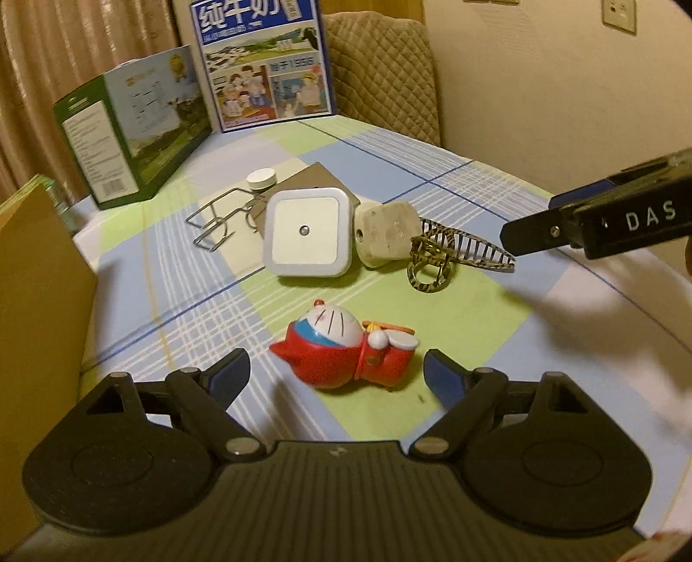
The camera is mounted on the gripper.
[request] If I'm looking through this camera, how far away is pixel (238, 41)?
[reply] Roughly 0.433 metres
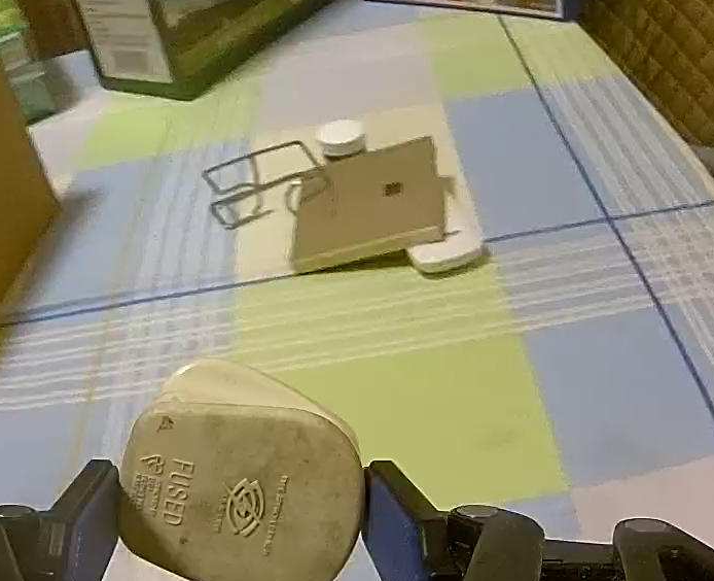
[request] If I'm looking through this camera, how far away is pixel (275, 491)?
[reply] Roughly 0.132 metres
